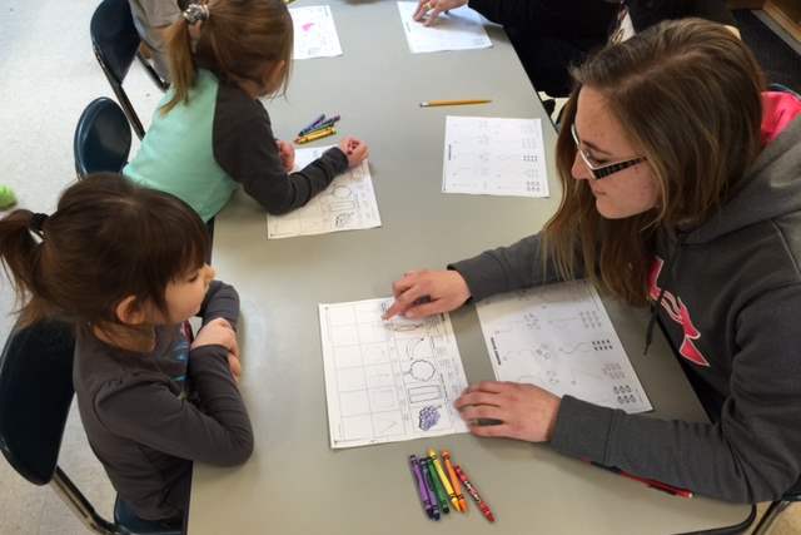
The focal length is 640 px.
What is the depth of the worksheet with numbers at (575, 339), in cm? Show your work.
Edges: (477, 305), (652, 409)
True span across the line of sight ~ 35.2 cm
Apparent span = sqrt((652 - 477)**2 + (409 - 305)**2) = 204 px
Distance = focal length * true span / apparent span = 640 * 35.2 / 204 = 110.4 cm
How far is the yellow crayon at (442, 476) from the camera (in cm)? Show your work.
Edges: (430, 449), (460, 511)
True span across the line of sight ~ 9.9 cm
Apparent span = sqrt((460 - 430)**2 + (511 - 449)**2) = 69 px
Distance = focal length * true span / apparent span = 640 * 9.9 / 69 = 91.8 cm
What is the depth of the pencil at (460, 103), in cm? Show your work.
Edges: (420, 104), (491, 100)
True span across the line of sight ~ 18.3 cm
Apparent span = sqrt((491 - 420)**2 + (104 - 100)**2) = 71 px
Distance = focal length * true span / apparent span = 640 * 18.3 / 71 = 165.0 cm
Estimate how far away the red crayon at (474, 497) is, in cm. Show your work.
Edges: (454, 464), (494, 522)
True span across the line of sight ~ 9.9 cm
Apparent span = sqrt((494 - 454)**2 + (522 - 464)**2) = 70 px
Distance = focal length * true span / apparent span = 640 * 9.9 / 70 = 90.5 cm
